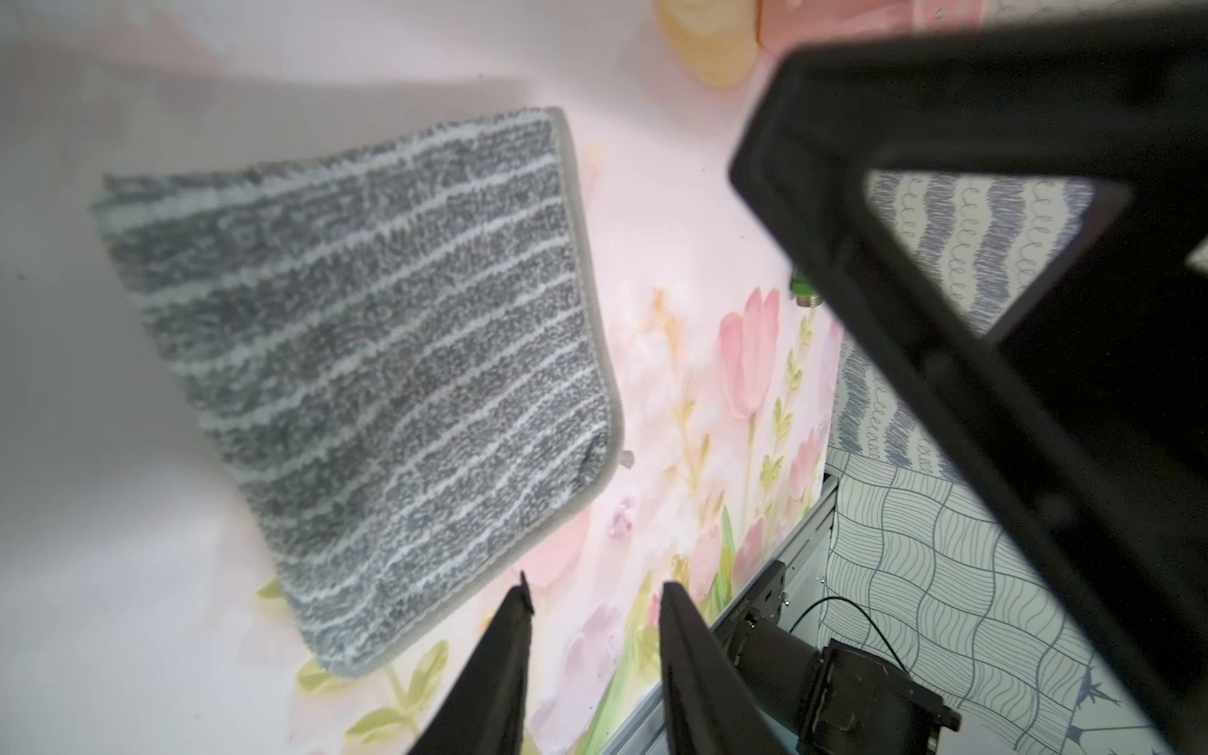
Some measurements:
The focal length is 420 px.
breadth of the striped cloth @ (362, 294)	0.13 m.
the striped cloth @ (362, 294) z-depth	0.11 m.
